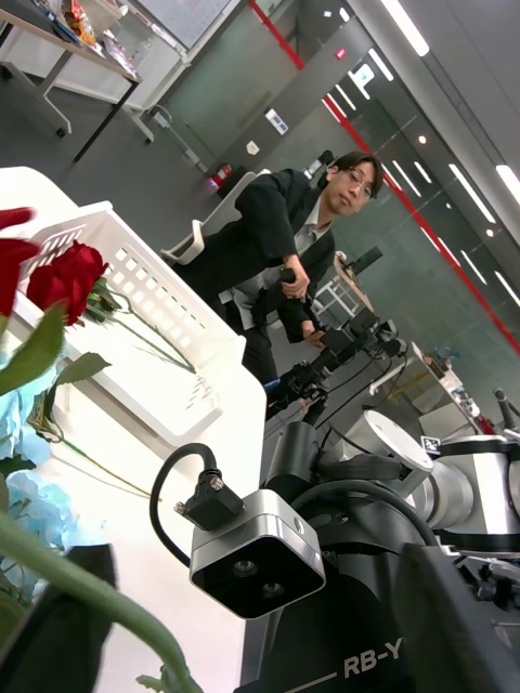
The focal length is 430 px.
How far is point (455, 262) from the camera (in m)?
5.137
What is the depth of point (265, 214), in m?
1.323
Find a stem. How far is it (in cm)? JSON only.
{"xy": [186, 364], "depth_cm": 81.8}
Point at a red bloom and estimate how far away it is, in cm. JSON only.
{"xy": [70, 277], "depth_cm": 60.4}
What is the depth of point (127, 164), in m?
3.629
